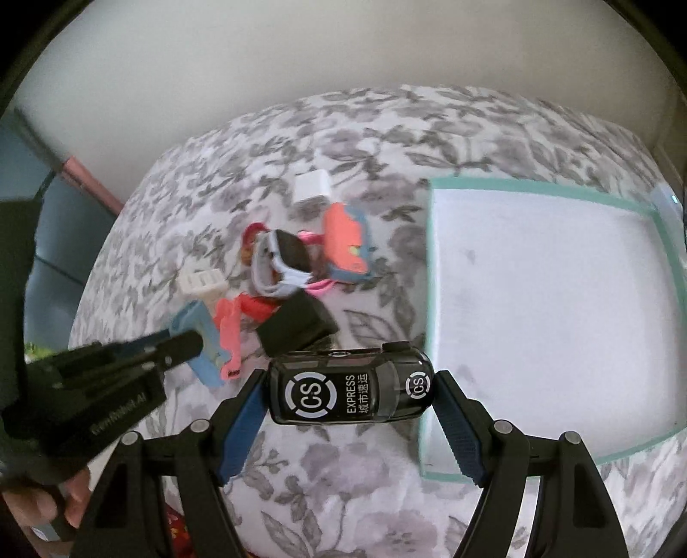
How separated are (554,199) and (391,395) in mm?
239

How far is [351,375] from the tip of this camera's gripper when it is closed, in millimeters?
38

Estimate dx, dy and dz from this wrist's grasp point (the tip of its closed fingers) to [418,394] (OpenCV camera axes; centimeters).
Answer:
(2.6, -0.1, -3.4)

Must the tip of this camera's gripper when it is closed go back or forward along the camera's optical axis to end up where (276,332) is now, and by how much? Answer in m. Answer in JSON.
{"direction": "forward", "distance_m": 0.055}

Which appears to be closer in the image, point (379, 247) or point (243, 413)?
point (243, 413)

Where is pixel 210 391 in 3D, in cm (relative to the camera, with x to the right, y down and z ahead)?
(-13.6, 8.7, 22.5)

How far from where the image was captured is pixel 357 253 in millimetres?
211

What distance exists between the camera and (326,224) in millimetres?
216

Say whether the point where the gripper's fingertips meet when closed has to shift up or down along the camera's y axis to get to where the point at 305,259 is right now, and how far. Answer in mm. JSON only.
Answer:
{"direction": "up", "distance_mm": 69}

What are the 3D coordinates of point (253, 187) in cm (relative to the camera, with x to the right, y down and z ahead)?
(-13.0, -15.7, 31.9)

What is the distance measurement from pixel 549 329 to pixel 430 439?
122mm

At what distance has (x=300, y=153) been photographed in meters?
0.318

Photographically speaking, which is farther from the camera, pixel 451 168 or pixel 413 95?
pixel 413 95

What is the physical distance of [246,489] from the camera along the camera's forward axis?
0.585 feet

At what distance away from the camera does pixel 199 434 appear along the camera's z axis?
62 millimetres

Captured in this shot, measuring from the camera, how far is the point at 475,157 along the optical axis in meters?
0.234

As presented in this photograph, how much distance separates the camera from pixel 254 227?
23.9 cm

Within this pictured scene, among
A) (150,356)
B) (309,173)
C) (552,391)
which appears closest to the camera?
(150,356)

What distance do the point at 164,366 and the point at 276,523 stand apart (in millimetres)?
169

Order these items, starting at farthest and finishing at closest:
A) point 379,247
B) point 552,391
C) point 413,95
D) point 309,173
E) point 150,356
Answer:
point 413,95 → point 309,173 → point 379,247 → point 552,391 → point 150,356

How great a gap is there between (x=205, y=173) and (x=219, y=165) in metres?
0.033

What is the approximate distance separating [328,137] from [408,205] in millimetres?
182

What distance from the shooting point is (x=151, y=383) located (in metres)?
0.078

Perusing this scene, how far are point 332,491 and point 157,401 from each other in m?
0.149

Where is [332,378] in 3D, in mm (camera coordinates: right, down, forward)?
(-5, 27, 92)

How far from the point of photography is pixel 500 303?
0.178m

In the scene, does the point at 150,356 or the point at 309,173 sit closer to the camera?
the point at 150,356
